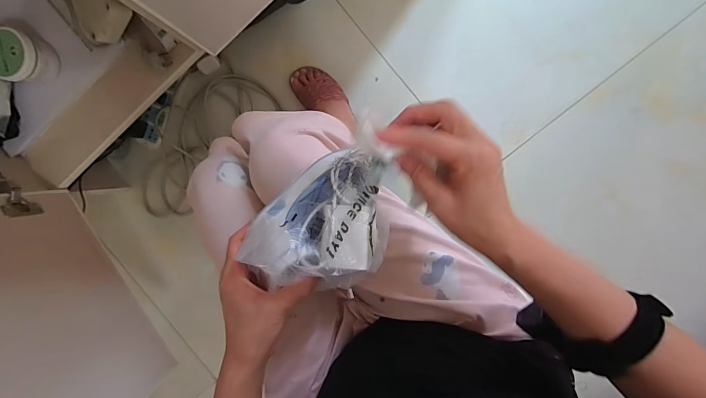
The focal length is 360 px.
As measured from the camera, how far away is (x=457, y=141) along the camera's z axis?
274 millimetres

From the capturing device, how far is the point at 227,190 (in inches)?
15.58

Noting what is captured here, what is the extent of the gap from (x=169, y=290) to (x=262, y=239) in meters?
0.732

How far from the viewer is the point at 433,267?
0.393 m

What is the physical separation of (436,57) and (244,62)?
16.54 inches

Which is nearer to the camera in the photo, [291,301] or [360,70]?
[291,301]

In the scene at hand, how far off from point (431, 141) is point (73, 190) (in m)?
0.704

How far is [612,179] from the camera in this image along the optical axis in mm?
766

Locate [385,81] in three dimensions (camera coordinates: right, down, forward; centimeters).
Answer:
(6.9, -25.4, 79.9)

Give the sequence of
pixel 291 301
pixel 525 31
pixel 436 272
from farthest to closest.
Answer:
pixel 525 31, pixel 436 272, pixel 291 301

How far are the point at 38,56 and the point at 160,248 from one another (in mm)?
475

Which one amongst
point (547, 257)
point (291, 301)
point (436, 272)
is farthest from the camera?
point (436, 272)

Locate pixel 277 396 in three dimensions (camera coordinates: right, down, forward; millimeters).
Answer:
(-89, 232, 417)

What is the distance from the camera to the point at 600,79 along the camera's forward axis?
2.483ft

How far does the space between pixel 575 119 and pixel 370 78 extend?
432 millimetres

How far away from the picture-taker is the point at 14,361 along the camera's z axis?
16.26 inches

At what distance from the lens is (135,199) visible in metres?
0.848

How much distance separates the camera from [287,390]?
415 mm

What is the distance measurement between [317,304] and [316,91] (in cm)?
48.1

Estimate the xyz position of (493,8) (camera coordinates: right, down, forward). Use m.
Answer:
(0.279, -0.381, 0.750)

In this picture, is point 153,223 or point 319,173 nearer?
point 319,173

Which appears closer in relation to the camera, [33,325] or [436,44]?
[33,325]

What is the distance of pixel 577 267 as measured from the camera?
0.278 meters
